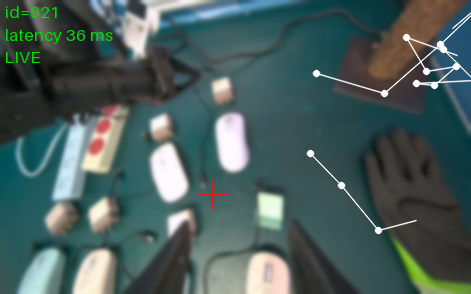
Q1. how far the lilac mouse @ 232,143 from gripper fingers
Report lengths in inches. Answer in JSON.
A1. {"result_in": 8.6}

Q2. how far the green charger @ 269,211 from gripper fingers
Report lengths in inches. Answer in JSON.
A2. {"result_in": 7.2}

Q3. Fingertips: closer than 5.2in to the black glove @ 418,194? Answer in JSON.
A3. {"result": false}

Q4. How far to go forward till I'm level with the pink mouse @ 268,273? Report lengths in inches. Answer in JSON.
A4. {"result_in": 2.7}

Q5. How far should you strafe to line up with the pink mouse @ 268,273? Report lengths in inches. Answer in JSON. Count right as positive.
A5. {"right_in": 1.8}

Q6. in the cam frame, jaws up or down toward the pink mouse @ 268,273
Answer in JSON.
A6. {"result": "down"}

